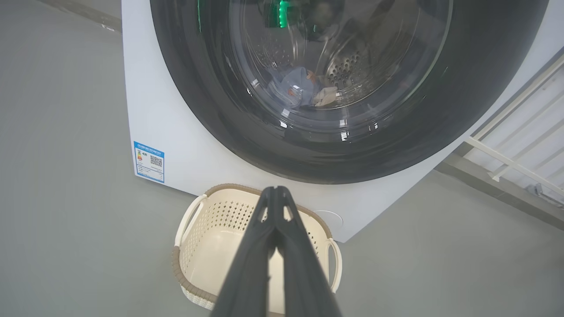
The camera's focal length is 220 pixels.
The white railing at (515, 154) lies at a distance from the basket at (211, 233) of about 125.7 centimetres.
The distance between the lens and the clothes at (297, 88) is 40.3 centimetres.
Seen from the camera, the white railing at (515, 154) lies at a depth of 88.0 centimetres.
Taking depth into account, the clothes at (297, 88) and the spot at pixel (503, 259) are 110.1 centimetres apart.
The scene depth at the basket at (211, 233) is 48.9 centimetres.
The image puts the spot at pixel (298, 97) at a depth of 40.1 centimetres.
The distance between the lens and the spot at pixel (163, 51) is 30.4 centimetres.
